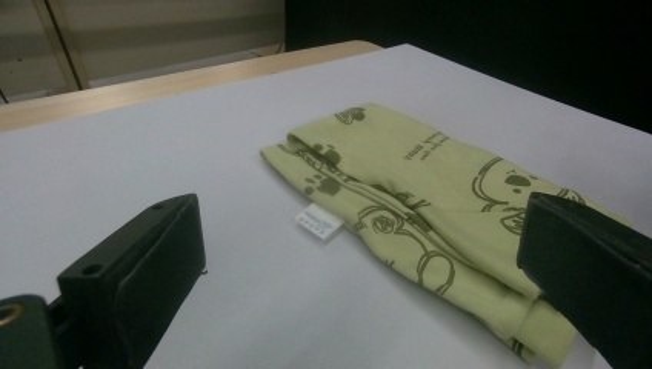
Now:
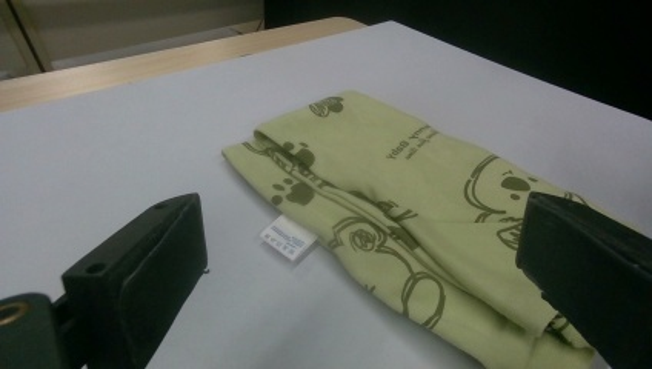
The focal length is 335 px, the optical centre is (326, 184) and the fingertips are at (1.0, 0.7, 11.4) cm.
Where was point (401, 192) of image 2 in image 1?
[417, 186]
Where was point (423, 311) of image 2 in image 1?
[436, 281]
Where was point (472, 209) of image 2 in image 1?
[479, 201]
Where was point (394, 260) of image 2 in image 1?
[410, 240]
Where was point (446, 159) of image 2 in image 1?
[456, 160]
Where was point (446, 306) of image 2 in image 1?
[456, 278]
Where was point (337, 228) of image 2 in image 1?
[361, 214]
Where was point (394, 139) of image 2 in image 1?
[410, 143]
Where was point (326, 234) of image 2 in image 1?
[352, 219]
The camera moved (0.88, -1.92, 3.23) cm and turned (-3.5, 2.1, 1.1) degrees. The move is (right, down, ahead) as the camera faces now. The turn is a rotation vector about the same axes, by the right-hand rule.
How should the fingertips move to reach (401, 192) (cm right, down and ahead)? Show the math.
Match in image 1: (417, 186)
Lens distortion: small
With the camera's turn undone = (417, 186) rotated by (3.5, -2.1, -1.1) degrees = (404, 164)
Disparity in y = 164 - 192 = -28 px
Pixels from centre = 164 - 184 = -20 px
Depth = (focal length * move down - pixels from centre * move ahead) / disparity = (335 * (-1.92) - (-20) * 3.23) / (-28) = (-643.2 - (-64.6)) / (-28) = -578.6 / (-28) = 20.7 cm
Right of the camera = (x - centre x) * depth / focal length = (401 - 326) * 20.7 / 335 = 4.6 cm
Down from the camera = (y - centre y) * depth / focal length = (192 - 184) * 20.7 / 335 = 0.5 cm
Offset = (right, down, depth) - fingertips = (4.6, 0.5, 20.7) - (1.0, 0.7, 11.4) = (3.6, -0.2, 9.3) cm
Between the fingers? no
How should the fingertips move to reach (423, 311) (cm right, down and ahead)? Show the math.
Match in image 1: (436, 281)
Lens distortion: small
With the camera's turn undone = (436, 281) rotated by (3.5, -2.1, -1.1) degrees = (423, 256)
Disparity in y = 256 - 311 = -55 px
Pixels from centre = 256 - 184 = 72 px
Depth = (focal length * move down - pixels from centre * move ahead) / disparity = (335 * (-1.92) - 72 * 3.23) / (-55) = (-643.2 - 232.56) / (-55) = -875.76 / (-55) = 15.9 cm
Right of the camera = (x - centre x) * depth / focal length = (423 - 326) * 15.9 / 335 = 4.6 cm
Down from the camera = (y - centre y) * depth / focal length = (311 - 184) * 15.9 / 335 = 6.0 cm
Offset = (right, down, depth) - fingertips = (4.6, 6.0, 15.9) - (1.0, 0.7, 11.4) = (3.6, 5.3, 4.5) cm
Between the fingers? no
